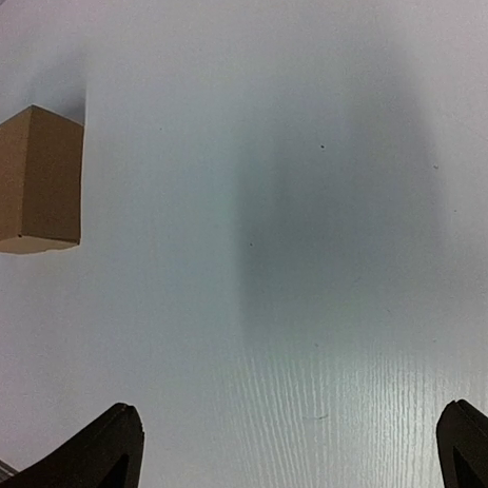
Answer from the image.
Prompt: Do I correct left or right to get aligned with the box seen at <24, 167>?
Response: Left, judging by the image.

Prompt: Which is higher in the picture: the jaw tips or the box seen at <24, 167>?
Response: In the picture, the box seen at <24, 167> appears higher than the jaw tips.

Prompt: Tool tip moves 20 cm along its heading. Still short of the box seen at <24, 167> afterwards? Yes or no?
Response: No

